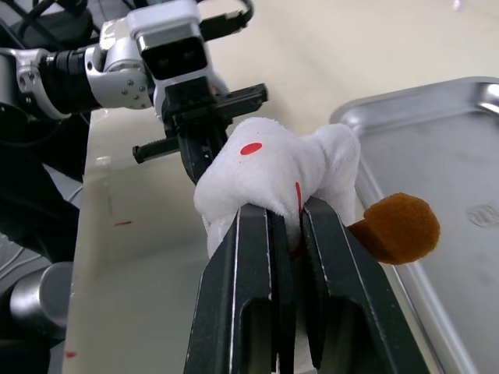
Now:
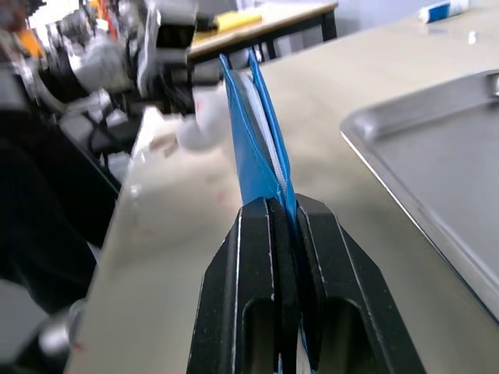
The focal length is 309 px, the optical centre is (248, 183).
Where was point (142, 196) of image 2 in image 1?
[112, 174]
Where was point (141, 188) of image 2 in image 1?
[110, 163]
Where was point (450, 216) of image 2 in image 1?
hidden
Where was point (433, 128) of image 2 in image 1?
[417, 134]
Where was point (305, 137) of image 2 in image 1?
[289, 120]
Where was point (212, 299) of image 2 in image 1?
on the gripper
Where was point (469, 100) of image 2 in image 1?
[454, 106]
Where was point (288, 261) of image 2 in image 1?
on the gripper
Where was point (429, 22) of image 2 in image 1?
out of view
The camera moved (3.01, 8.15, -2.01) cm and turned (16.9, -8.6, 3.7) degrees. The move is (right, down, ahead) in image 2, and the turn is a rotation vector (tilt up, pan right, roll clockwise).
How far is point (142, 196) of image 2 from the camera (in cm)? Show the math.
Same point in image 1: (112, 174)
Lens distortion: small
With the camera's turn undone = (112, 174) rotated by (-16.9, 8.6, -3.7) degrees = (163, 273)
Parallax in y = 273 - 196 = 77 px
Pixels from centre = 273 - 183 = 90 px
Depth = (focal length * move down - pixels from centre * move ahead) / parallax = (309 * 8.15 - 90 * (-2.01)) / 77 = (2518.35 - (-180.9)) / 77 = 2699.25 / 77 = 35.1 cm
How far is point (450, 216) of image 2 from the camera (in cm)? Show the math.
Same point in image 1: hidden, so can't triangulate
Depth ≈ 20.5 cm
